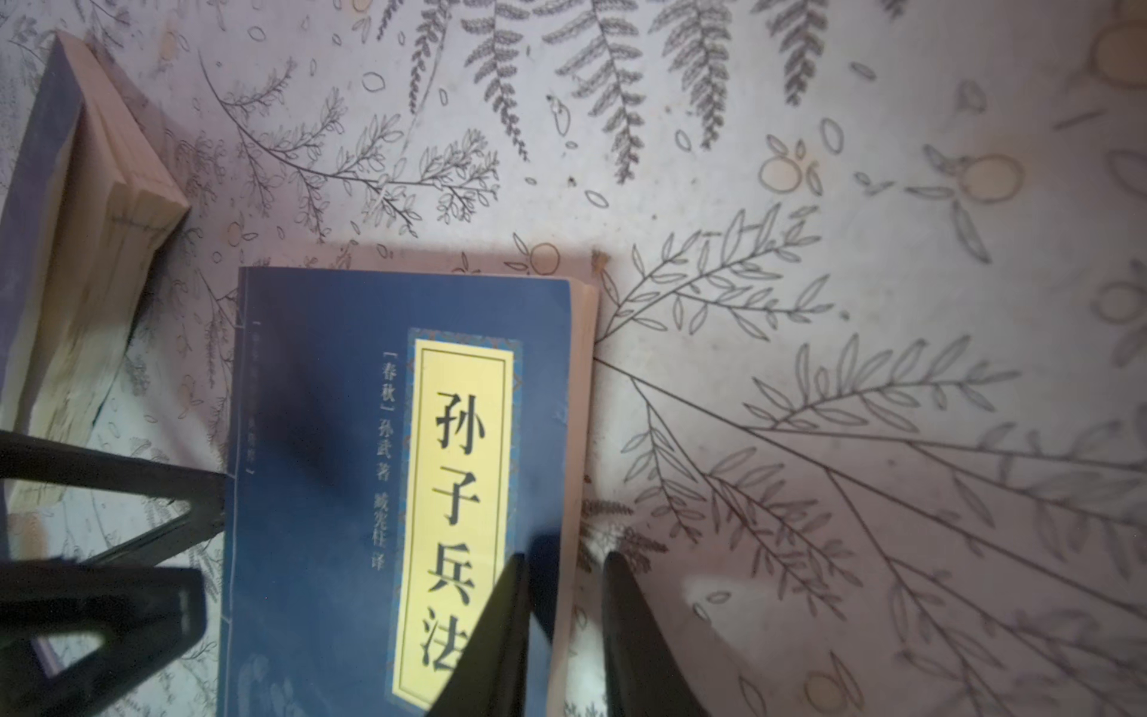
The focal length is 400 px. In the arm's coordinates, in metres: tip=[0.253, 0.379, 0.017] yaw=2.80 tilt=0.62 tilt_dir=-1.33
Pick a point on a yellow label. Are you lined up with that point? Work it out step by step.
Yellow label: pixel (463, 377)
Spot straight below the gripper: (571, 578)
Offset right in the picture ≈ -0.030 m
Offset up in the picture ≈ 0.045 m
Picture right, in the arm's axes = (cos(yaw), sin(yaw)) = (cos(2.80), sin(2.80)) = (-0.942, 0.335)
Picture up, in the arm's axes = (-sin(yaw), cos(yaw)) = (-0.335, -0.942)
Move = offset right * picture right + offset up * picture up = -0.030 * (-0.942, 0.335) + 0.045 * (-0.335, -0.942) = (0.013, -0.052) m
New position = tip + move = (0.253, 0.379) + (0.013, -0.052) = (0.266, 0.327) m
Distance to move = sqrt(0.013^2 + (-0.052)^2) = 0.054 m
Lined up (within 0.02 m)? 0.054 >= 0.02, so no
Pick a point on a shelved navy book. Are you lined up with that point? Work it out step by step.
Shelved navy book: pixel (412, 386)
Spot straight below the gripper: (571, 578)
Offset right in the picture ≈ -0.048 m
Offset up in the picture ≈ 0.041 m
Picture right, in the arm's axes = (cos(yaw), sin(yaw)) = (cos(2.80), sin(2.80)) = (-0.942, 0.335)
Picture up, in the arm's axes = (-sin(yaw), cos(yaw)) = (-0.335, -0.942)
Move = offset right * picture right + offset up * picture up = -0.048 * (-0.942, 0.335) + 0.041 * (-0.335, -0.942) = (0.031, -0.055) m
New position = tip + move = (0.253, 0.379) + (0.031, -0.055) = (0.284, 0.324) m
Distance to move = sqrt(0.031^2 + (-0.055)^2) = 0.063 m
Lined up (within 0.02 m)? 0.063 >= 0.02, so no
